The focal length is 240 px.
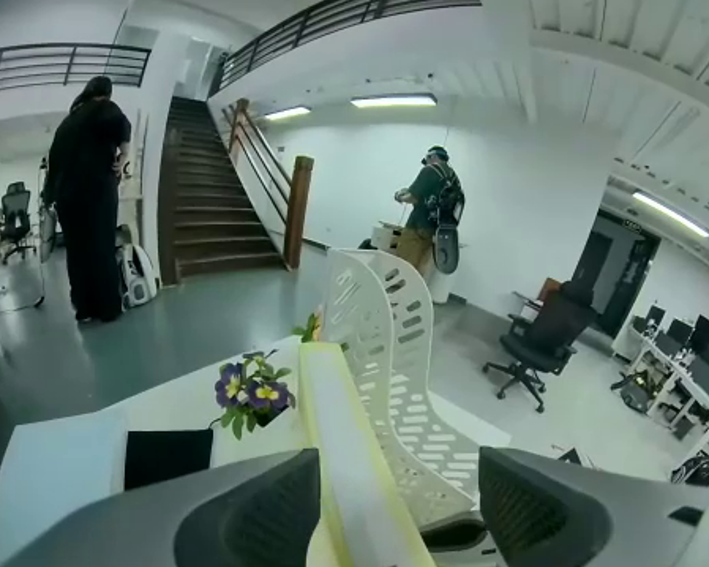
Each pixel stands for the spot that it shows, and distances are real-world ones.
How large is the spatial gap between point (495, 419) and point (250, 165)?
168.34 inches

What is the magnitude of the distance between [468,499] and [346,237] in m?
3.88

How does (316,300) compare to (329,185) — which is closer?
(316,300)

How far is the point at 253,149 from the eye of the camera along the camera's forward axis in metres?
3.56

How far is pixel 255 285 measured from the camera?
2.25m

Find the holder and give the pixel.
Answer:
(395, 352)

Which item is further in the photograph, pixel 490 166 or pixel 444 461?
pixel 490 166

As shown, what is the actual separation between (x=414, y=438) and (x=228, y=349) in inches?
53.87

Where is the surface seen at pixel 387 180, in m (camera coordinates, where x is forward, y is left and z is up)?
(3.332, -0.430, 1.461)

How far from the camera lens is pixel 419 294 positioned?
279 millimetres

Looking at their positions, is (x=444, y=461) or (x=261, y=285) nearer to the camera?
(x=444, y=461)

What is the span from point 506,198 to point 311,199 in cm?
313.0

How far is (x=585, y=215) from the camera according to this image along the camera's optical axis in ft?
6.07

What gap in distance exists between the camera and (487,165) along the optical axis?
2.46 metres

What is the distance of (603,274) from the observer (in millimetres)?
3398

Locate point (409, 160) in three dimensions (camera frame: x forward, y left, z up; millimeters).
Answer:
(3083, -684, 1677)

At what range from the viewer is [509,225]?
2376 mm

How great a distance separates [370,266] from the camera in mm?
313
